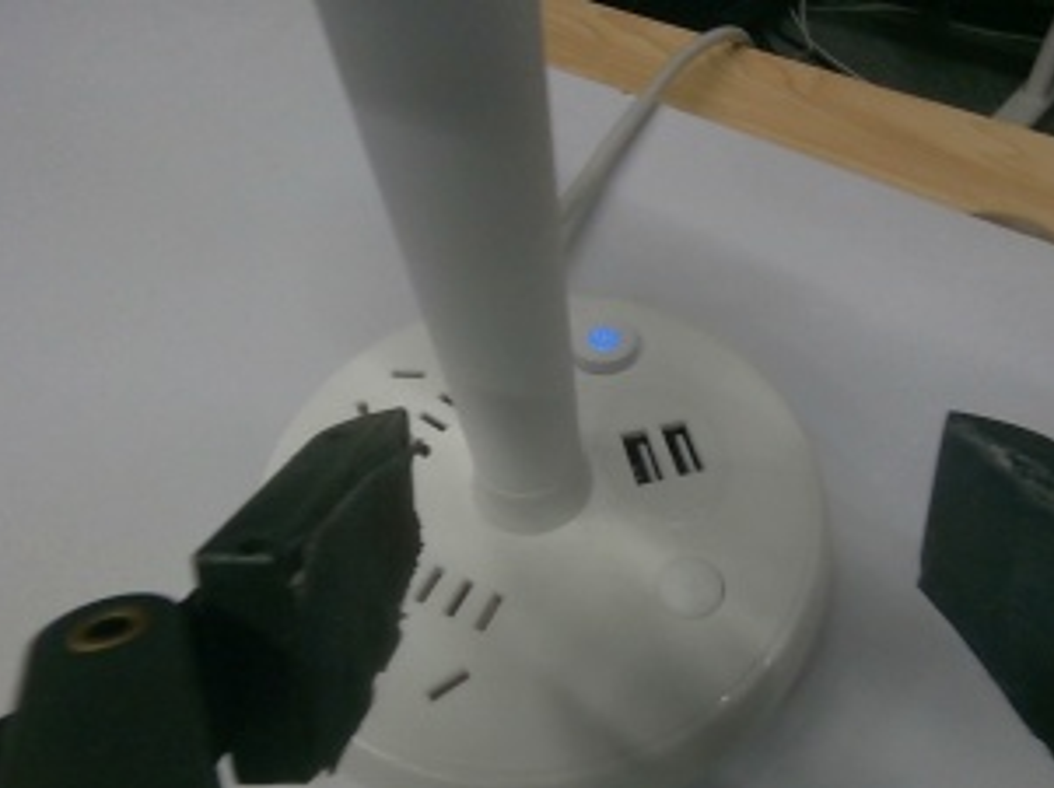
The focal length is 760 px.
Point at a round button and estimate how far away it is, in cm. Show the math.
Location: (691, 586)
Endpoints: (660, 588), (723, 588)
Size in the image = 723 - 660 = 63 px
Physical size ~ 1.1 cm
Distance from the camera = focal length * physical size / size in the image = 760 * 1.1 / 63 = 13.3 cm
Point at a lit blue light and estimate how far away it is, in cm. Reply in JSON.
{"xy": [604, 341], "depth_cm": 17.5}
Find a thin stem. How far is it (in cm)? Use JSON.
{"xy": [470, 246], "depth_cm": 9.7}
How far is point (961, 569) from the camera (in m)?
0.089
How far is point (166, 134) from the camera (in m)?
0.301
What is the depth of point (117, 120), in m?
0.310
